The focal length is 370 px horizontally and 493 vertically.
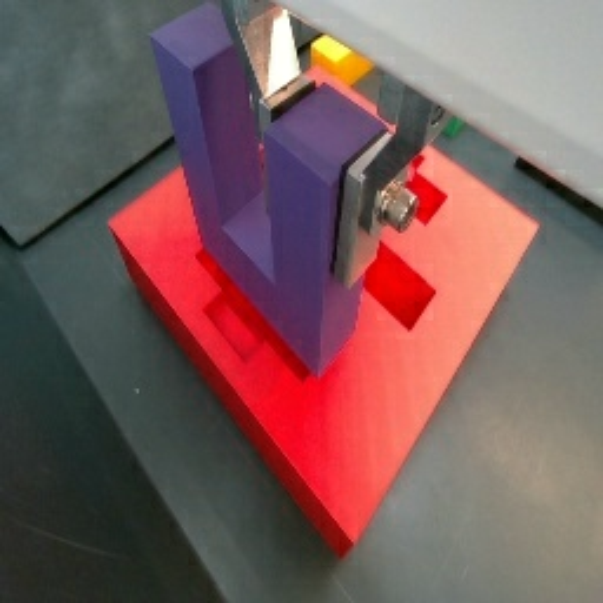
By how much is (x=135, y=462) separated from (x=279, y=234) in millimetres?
164

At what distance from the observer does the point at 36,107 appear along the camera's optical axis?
0.32 metres

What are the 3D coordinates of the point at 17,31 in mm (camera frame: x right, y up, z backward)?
(-233, 172, -308)

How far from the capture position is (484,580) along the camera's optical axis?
222mm

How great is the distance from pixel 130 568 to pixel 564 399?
0.988 feet

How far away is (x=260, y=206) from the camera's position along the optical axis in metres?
0.22

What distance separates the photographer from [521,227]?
0.907 ft

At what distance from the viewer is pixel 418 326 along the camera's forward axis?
23.7 centimetres

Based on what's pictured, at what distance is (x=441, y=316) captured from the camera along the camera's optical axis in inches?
9.46

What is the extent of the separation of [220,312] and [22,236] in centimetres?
19.3

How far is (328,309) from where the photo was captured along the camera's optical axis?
0.547 ft

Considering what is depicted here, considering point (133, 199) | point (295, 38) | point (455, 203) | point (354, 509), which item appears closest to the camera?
point (354, 509)

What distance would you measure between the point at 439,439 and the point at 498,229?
0.411 ft

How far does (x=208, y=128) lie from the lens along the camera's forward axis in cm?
17.0

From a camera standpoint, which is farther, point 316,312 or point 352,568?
point 352,568

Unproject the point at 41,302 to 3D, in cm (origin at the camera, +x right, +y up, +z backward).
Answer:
(-20.4, 0.1, -29.5)

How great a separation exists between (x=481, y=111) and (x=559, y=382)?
287mm

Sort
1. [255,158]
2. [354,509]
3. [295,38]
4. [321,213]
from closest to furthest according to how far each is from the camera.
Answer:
[321,213] < [354,509] < [255,158] < [295,38]

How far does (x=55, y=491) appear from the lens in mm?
163

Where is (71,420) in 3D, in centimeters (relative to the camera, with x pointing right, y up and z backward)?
(-13.0, -5.1, -21.3)

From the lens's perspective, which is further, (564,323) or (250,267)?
(564,323)

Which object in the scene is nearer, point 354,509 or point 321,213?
point 321,213

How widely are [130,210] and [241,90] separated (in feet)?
0.46
